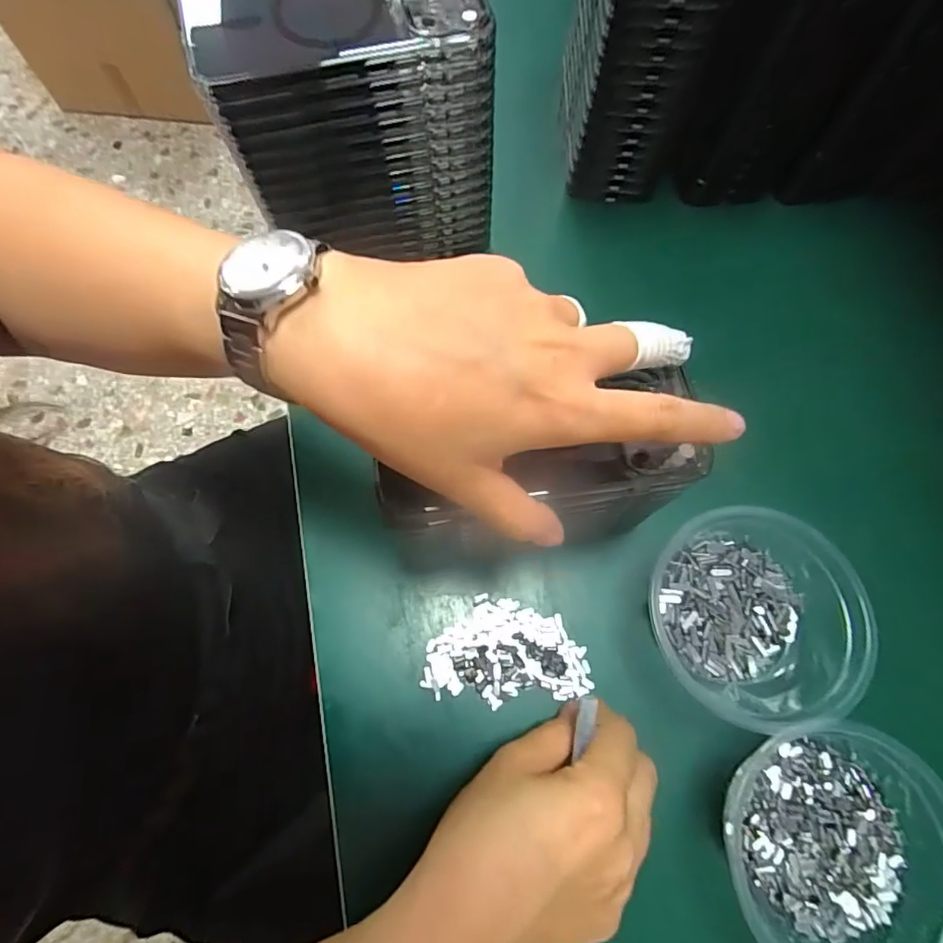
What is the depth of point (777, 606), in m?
0.27
